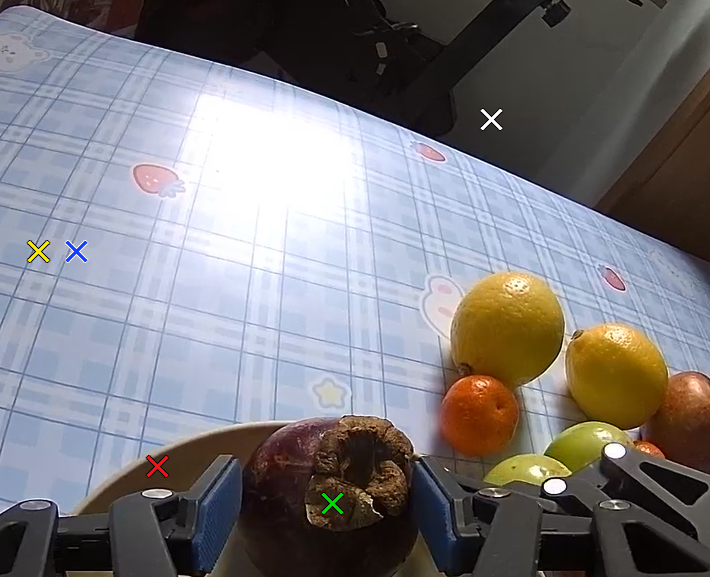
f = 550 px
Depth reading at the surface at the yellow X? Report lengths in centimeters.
21.8
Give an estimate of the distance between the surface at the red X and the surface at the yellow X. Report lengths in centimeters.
12.6
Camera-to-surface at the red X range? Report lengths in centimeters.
15.2
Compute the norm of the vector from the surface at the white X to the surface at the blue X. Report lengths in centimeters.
120.3
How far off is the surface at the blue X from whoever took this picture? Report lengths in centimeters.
22.6
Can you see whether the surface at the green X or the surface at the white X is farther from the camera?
surface at the white X
